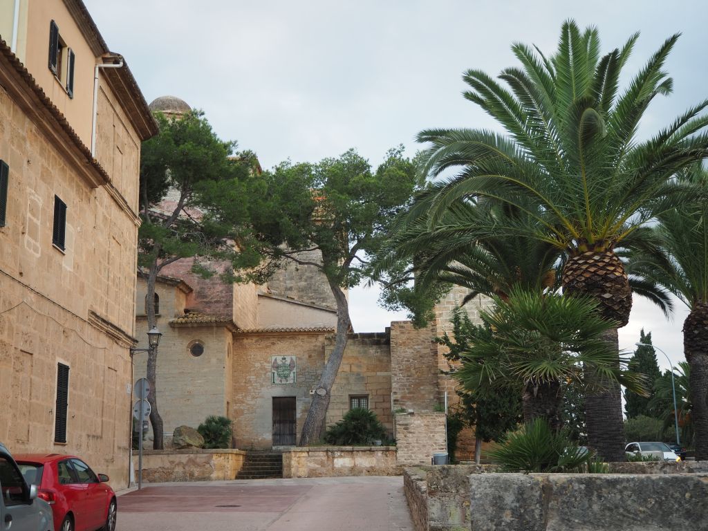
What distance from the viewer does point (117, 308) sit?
19812mm

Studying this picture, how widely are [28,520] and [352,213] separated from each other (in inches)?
888

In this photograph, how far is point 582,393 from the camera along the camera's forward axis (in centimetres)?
1166

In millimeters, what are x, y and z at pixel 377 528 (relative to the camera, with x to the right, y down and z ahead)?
(339, 3851, 11555)

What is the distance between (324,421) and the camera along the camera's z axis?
30688 mm

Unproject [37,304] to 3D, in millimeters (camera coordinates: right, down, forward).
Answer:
(-5663, 699, 14133)

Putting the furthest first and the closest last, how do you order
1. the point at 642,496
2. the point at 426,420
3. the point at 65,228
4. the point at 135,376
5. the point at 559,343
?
the point at 135,376 → the point at 426,420 → the point at 65,228 → the point at 559,343 → the point at 642,496

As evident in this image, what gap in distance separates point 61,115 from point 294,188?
15.3m

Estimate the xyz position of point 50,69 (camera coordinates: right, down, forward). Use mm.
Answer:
(-5879, -3792, 15273)

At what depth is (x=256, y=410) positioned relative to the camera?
3262 cm

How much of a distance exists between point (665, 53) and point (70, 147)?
1125cm

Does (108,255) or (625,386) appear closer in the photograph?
(625,386)

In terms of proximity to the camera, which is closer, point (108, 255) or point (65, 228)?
point (65, 228)

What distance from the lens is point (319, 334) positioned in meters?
33.1

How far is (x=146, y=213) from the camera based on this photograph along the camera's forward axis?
88.2 ft

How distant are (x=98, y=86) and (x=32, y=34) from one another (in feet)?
13.0

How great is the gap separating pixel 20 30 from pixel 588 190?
10.3 meters

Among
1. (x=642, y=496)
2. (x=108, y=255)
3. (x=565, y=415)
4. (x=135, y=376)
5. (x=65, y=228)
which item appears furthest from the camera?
(x=565, y=415)

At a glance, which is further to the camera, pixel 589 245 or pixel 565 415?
pixel 565 415

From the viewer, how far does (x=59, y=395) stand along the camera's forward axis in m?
15.2

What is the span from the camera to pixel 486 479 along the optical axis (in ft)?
14.9

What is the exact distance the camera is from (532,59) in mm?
15008

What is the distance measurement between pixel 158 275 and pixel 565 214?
70.6 ft
